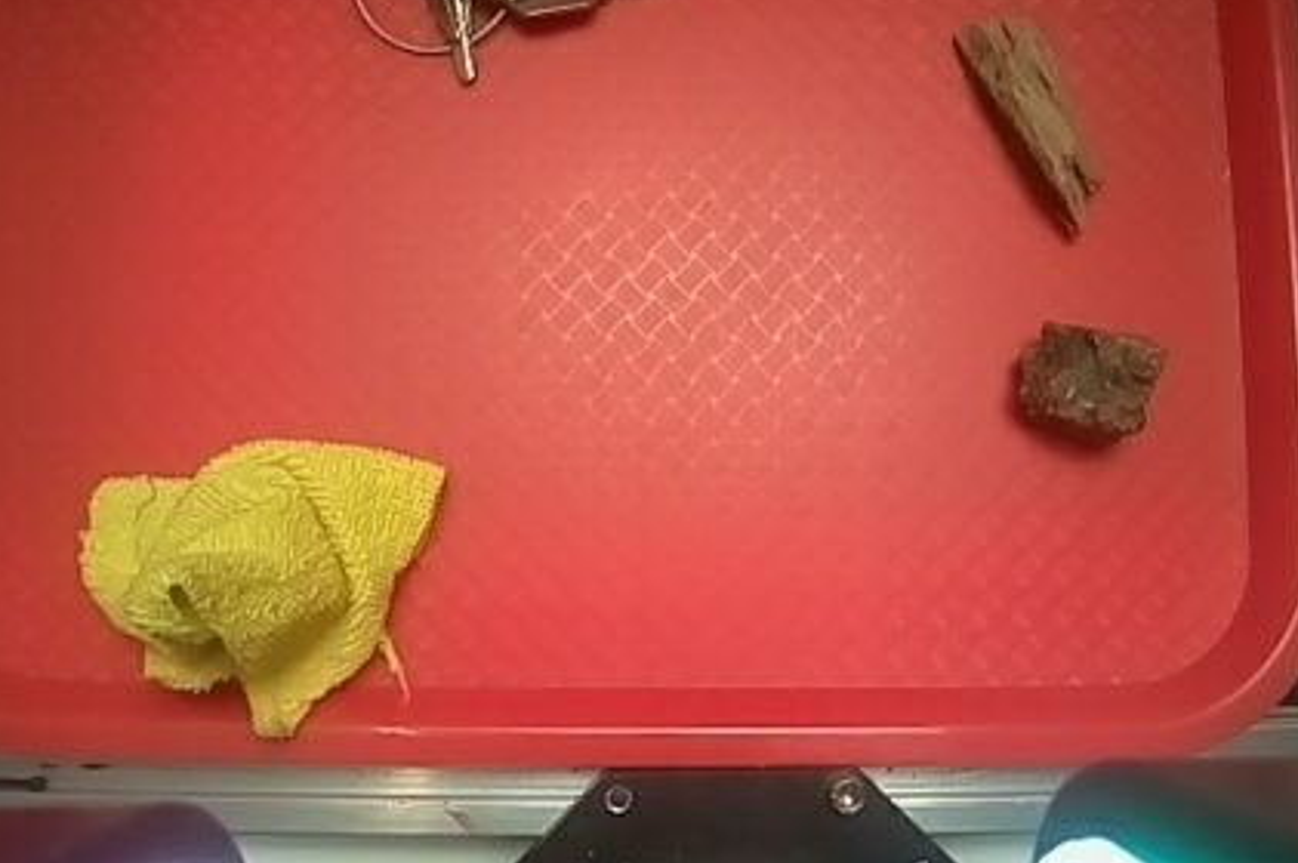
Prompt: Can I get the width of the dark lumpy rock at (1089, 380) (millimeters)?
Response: 38 mm

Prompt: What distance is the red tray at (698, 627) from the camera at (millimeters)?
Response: 286 mm

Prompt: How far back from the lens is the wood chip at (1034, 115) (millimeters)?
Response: 285 mm

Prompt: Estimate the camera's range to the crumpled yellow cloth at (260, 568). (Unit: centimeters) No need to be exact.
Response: 25 cm

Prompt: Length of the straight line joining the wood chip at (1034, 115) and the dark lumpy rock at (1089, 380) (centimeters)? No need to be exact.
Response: 8 cm

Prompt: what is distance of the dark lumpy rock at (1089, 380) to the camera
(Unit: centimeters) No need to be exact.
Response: 28 cm

